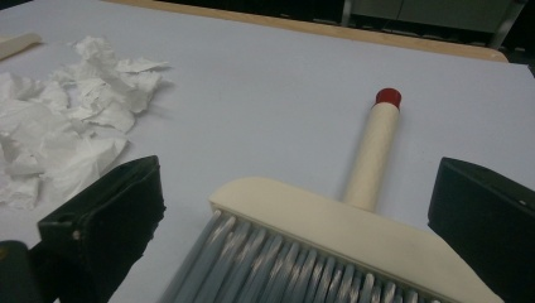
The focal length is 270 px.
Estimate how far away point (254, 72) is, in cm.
31.3
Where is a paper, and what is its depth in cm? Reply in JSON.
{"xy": [58, 155], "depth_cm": 20.3}
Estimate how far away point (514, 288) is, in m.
0.063
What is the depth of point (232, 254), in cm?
14.3
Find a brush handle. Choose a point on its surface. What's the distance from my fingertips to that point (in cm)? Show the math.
Where the fingertips would meet: at (288, 172), depth: about 11.2 cm
Brush handle: at (372, 158), depth: about 19.9 cm
Forward = object depth - fingertip depth = 19.9 - 11.2 = 8.7 cm
Right of the fingertips: about 6.9 cm
Down from the fingertips: about -0.4 cm
Total distance = sqrt(forward^2 + right^2 + down^2) = sqrt(8.7^2 + 6.9^2 + (-0.4)^2) = 11.1 cm
